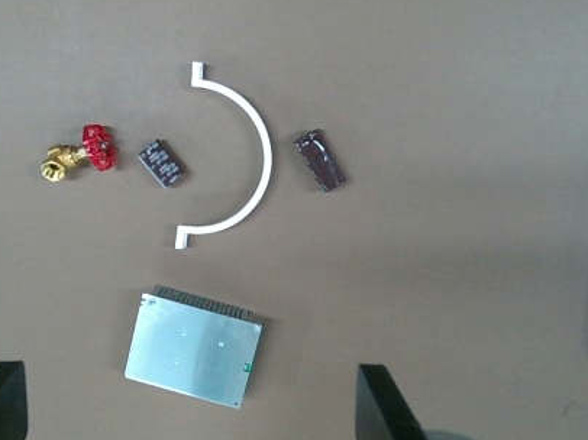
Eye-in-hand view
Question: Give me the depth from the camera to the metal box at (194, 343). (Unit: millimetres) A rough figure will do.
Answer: Its depth is about 594 millimetres.

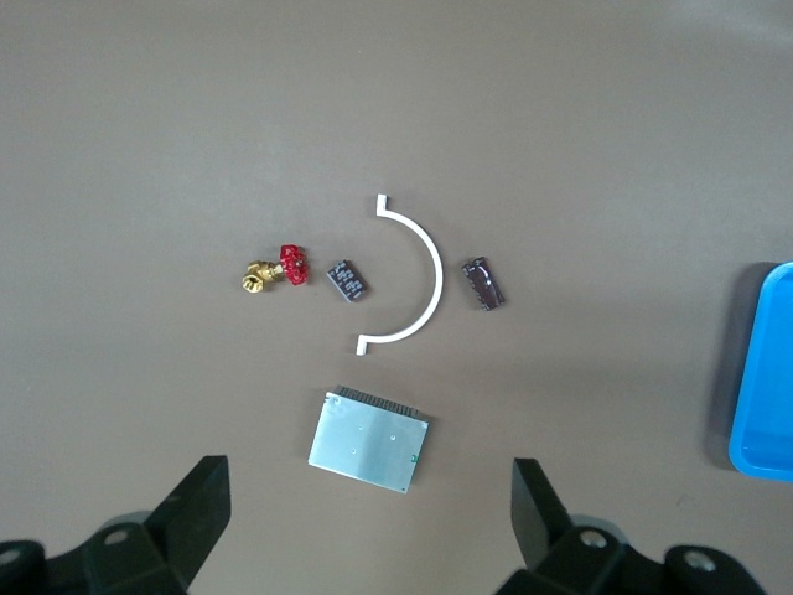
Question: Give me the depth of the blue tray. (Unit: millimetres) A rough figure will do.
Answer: Its depth is about 601 millimetres.

